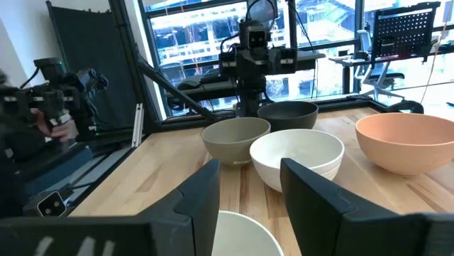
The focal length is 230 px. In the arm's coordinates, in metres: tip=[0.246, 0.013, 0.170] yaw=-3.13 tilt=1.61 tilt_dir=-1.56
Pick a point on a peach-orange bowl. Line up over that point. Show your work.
Peach-orange bowl: at (413, 155)
Going straight down, the gripper lands: below the picture
Error right in the picture ≈ 0.246 m
Error up in the picture ≈ 0.214 m
Picture right, in the arm's axes = (cos(yaw), sin(yaw)) = (cos(-3.13), sin(-3.13)) = (-1.000, -0.012)
Picture up, in the arm's axes = (-sin(yaw), cos(yaw)) = (0.012, -1.000)
Move = error right * picture right + error up * picture up = 0.246 * (-1.000, -0.012) + 0.214 * (0.012, -1.000) = (-0.243, -0.217) m
Target = tip + move = (0.246, 0.013) + (-0.243, -0.217) = (0.003, -0.204) m
Distance to move = sqrt((-0.243)^2 + (-0.217)^2) = 0.326 m
Lined up before the move (within 0.02 m)? 0.326 >= 0.02, so no
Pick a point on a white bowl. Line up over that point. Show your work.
White bowl: at (309, 146)
Going straight down, the gripper lands: below the picture
Error right in the picture ≈ 0.118 m
Error up in the picture ≈ 0.301 m
Picture right, in the arm's axes = (cos(yaw), sin(yaw)) = (cos(-3.13), sin(-3.13)) = (-1.000, -0.012)
Picture up, in the arm's axes = (-sin(yaw), cos(yaw)) = (0.012, -1.000)
Move = error right * picture right + error up * picture up = 0.118 * (-1.000, -0.012) + 0.301 * (0.012, -1.000) = (-0.114, -0.302) m
Target = tip + move = (0.246, 0.013) + (-0.114, -0.302) = (0.132, -0.289) m
Distance to move = sqrt((-0.114)^2 + (-0.302)^2) = 0.323 m
Lined up before the move (within 0.02 m)? 0.323 >= 0.02, so no
